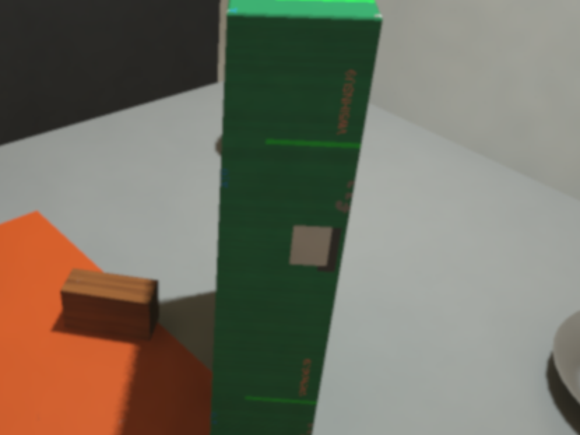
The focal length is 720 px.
Which of the point at column 273, row 28 and the point at column 150, row 305 is at the front, depth-wise?
The point at column 273, row 28
Of the box at column 284, row 188 and the point at column 485, row 323, which has the smaller depth?
The box at column 284, row 188
The point at column 274, row 81 is how far from the camera?
Approximately 28.3 centimeters
